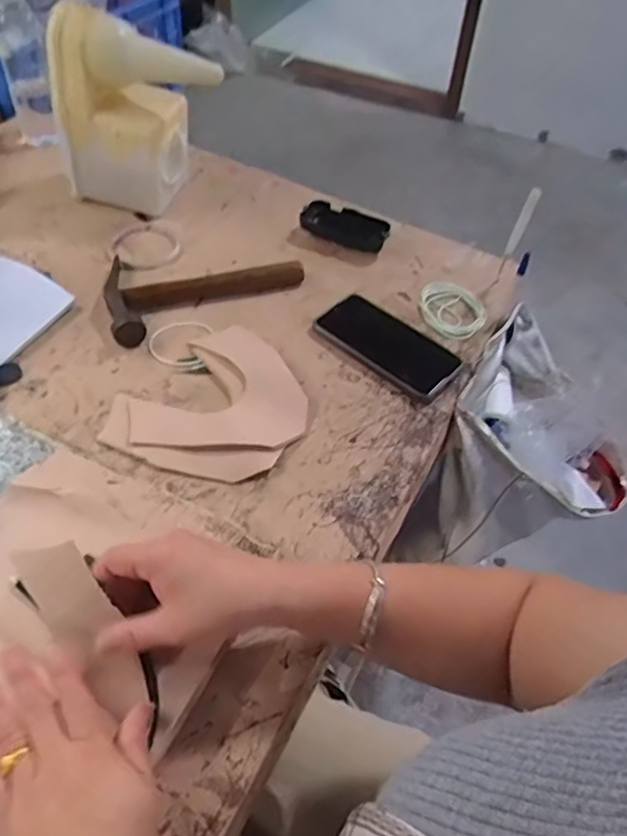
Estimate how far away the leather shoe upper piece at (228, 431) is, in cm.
59.9
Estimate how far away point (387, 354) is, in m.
0.66
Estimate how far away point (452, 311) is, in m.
0.72
